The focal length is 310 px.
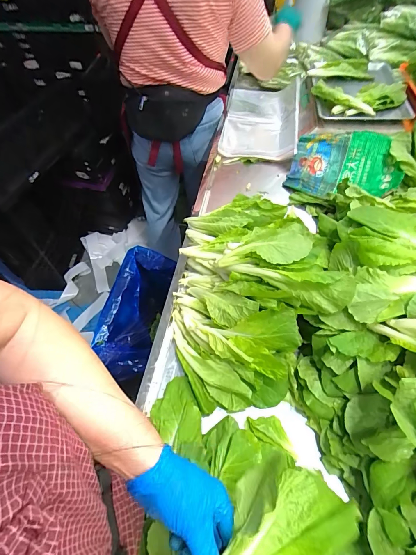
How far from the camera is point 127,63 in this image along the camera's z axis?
848mm

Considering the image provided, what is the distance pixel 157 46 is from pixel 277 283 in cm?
70.6

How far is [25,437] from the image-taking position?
8.44 inches

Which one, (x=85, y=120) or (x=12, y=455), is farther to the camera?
(x=85, y=120)

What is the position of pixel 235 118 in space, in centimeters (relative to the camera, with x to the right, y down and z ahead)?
(8.9, -51.5, 98.6)

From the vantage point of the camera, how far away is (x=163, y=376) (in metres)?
0.570

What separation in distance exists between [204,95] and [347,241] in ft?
2.235

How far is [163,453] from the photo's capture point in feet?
1.057

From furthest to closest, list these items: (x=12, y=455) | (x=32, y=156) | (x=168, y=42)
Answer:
(x=32, y=156), (x=168, y=42), (x=12, y=455)

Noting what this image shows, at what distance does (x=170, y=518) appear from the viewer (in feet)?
0.969

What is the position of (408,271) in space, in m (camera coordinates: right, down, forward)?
(0.307, -0.009, 0.468)

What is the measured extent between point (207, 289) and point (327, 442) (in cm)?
32.2

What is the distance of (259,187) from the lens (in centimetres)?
86.0

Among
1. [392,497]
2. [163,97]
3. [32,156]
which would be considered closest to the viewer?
[392,497]

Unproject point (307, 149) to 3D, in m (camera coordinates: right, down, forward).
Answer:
(0.277, -0.357, 0.853)

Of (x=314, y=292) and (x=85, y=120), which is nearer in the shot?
(x=314, y=292)

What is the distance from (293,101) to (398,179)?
47.2 centimetres

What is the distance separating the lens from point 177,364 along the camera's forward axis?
1.917 ft

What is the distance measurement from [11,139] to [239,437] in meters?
1.572

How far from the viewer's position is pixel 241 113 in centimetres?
101.4

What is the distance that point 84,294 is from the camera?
1.601 m

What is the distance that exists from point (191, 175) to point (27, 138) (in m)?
0.820

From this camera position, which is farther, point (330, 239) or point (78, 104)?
point (78, 104)
